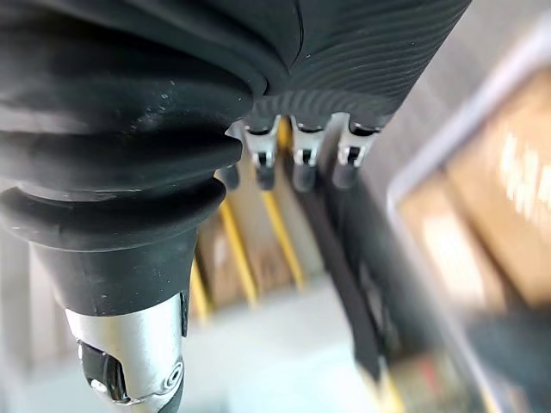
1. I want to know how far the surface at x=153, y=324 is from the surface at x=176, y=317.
roughly 0.031 m
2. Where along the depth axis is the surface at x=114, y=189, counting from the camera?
roughly 0.063 m
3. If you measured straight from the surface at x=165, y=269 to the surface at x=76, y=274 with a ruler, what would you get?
roughly 0.028 m
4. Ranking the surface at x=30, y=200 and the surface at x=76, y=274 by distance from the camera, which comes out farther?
the surface at x=76, y=274
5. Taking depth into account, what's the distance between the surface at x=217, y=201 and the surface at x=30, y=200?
roughly 0.051 m
